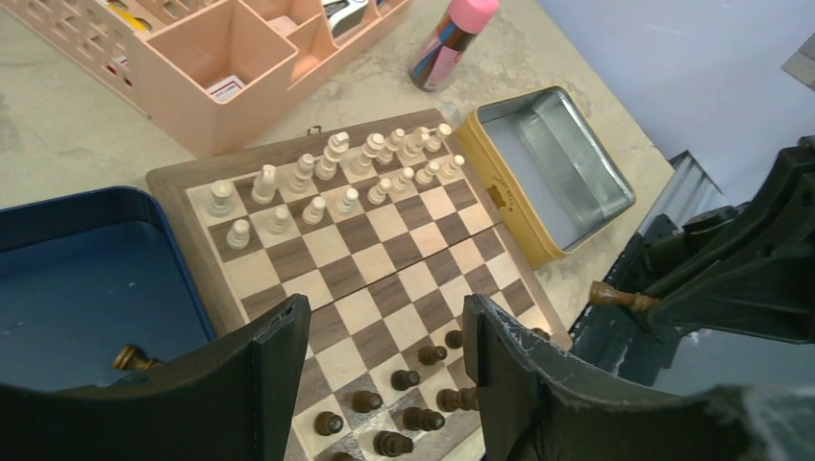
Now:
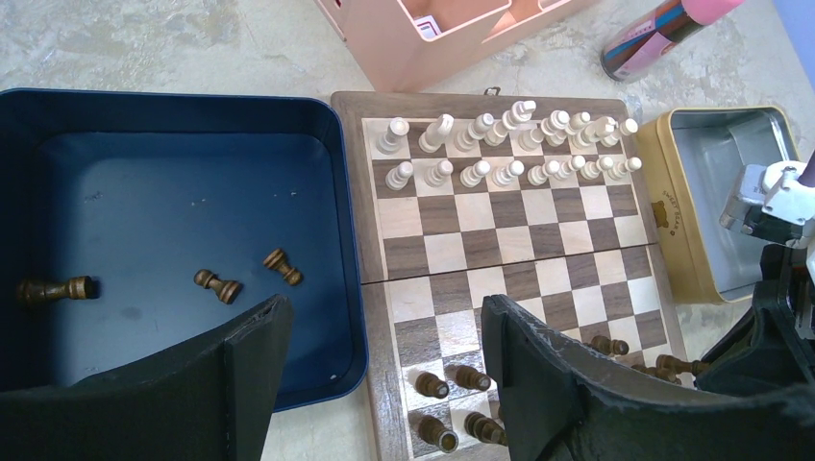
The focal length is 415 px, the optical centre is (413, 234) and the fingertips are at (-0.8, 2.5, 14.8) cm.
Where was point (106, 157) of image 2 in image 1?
out of view
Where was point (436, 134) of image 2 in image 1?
[263, 186]
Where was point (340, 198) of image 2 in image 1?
[185, 273]
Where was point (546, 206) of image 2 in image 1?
[393, 219]
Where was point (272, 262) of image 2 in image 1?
[124, 362]
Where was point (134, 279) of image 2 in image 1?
out of view
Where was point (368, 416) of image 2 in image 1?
out of view
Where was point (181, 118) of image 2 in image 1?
out of view
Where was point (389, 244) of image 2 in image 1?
[248, 302]
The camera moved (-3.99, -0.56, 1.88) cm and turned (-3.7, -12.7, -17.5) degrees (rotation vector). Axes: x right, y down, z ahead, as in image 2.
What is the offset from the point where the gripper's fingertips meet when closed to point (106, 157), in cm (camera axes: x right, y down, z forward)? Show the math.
In image 1: out of view, so can't triangulate
Depth ≈ 26.3 cm
Right of the camera ≈ -19.8 cm
Down from the camera ≈ -4.9 cm
From the fingertips = (right, down, depth) − fingertips = (-19.8, -4.9, 26.3) − (-0.8, 2.5, 14.8) = (-19.0, -7.4, 11.5) cm
Between the fingers? no
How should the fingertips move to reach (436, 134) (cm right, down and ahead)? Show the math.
In image 1: (263, 186)
Lens distortion: small
With the camera's turn undone = (263, 186) rotated by (3.7, 12.7, 17.5) degrees = (382, 134)
Parallax in x = 382 − 436 = -54 px
Pixels from centre = 382 − 413 = -31 px
Depth = (focal length × move right − pixels from centre × move ahead) / parallax = (415 × (-3.99) − (-31) × 1.88) / (-54) = (-1655.85 − (-58.28)) / (-54) = -1597.57 / (-54) = 29.6 cm
Right of the camera = (x − centre x) × depth / focal length = (436 − 413) × 29.6 / 415 = 1.6 cm
Down from the camera = (y − centre y) × depth / focal length = (134 − 234) × 29.6 / 415 = -7.1 cm
From the fingertips = (right, down, depth) − fingertips = (1.6, -7.1, 29.6) − (-0.8, 2.5, 14.8) = (2.4, -9.6, 14.8) cm
Between the fingers? no
